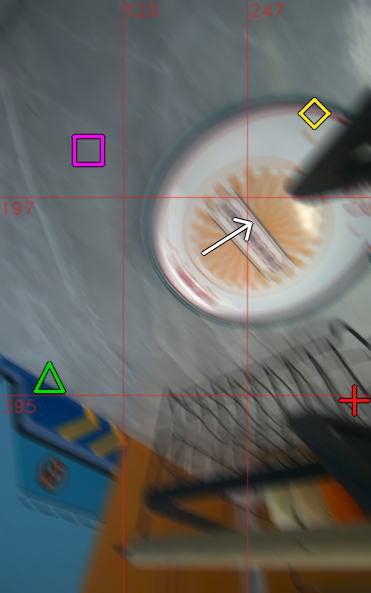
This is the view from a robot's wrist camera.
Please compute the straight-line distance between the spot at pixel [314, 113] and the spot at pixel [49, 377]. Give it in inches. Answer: 19.0 inches
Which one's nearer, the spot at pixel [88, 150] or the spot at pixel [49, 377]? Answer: The spot at pixel [88, 150]
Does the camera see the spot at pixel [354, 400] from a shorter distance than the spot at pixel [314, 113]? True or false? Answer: False
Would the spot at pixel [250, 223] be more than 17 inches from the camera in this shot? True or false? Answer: False
